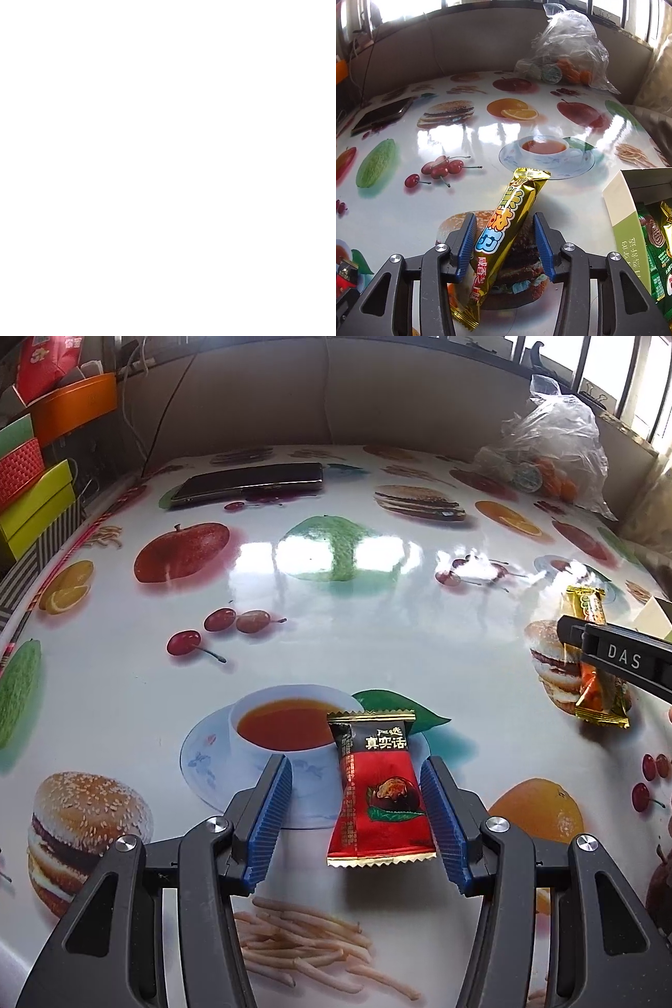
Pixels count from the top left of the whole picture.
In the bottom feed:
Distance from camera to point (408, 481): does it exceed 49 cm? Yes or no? no
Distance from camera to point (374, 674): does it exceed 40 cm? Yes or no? no
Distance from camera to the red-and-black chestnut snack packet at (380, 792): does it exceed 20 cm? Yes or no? no
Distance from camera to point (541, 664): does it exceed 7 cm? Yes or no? yes
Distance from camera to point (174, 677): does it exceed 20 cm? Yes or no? no
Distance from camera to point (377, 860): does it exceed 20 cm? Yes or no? no
